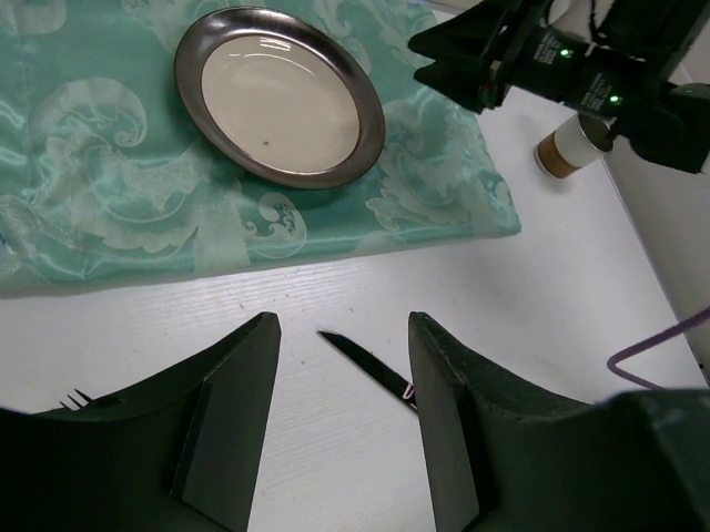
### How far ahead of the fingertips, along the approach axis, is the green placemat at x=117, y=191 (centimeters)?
19.2 centimeters.

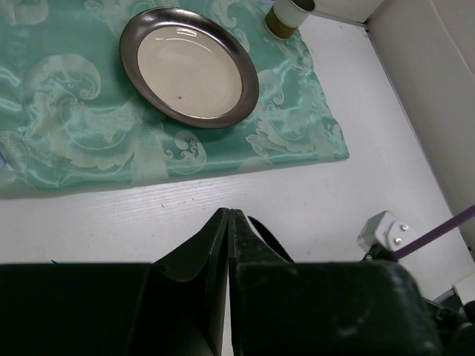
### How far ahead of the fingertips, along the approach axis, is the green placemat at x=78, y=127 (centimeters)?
19.3 centimeters.

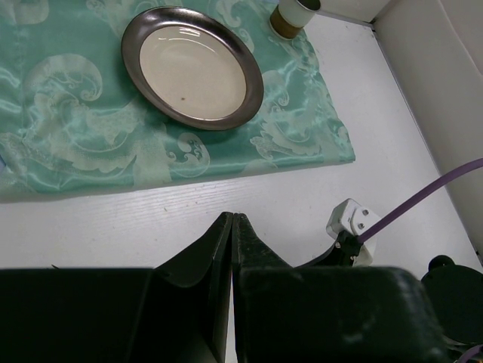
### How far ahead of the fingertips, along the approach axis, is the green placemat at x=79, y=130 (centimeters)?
19.3 centimeters.

